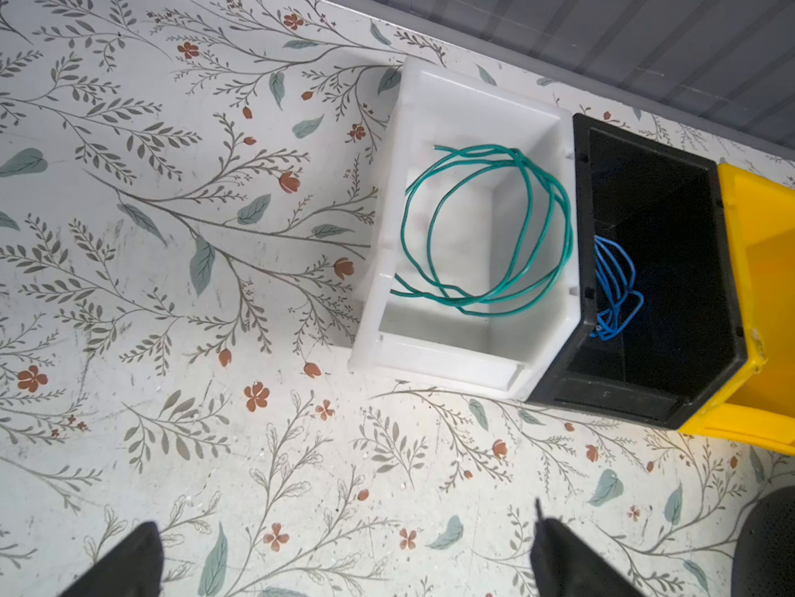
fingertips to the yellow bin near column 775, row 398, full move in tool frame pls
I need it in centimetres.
Move the gripper 35.5 cm right, 10.1 cm down and 18.6 cm forward.
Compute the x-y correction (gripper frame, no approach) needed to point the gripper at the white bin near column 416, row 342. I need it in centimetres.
Aligning the claw with the white bin near column 416, row 342 in gripper coordinates takes 4.4 cm right and 2.3 cm down.
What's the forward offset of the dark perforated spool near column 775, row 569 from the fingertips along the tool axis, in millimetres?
109 mm from the fingertips.
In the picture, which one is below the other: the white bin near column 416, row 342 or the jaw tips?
The jaw tips appear below the white bin near column 416, row 342 in the picture.
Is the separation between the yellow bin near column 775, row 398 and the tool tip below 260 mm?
No
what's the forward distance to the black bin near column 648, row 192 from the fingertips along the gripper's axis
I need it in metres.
Something like 0.244 m.
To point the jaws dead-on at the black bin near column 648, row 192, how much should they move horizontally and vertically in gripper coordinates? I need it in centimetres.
To line the gripper up with the black bin near column 648, row 192 in its own frame, it should move 24.0 cm right and 4.2 cm up.
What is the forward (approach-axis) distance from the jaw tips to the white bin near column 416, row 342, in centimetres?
Estimated 13.7 cm.
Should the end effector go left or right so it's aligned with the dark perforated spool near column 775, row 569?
Right, as far as I can tell.
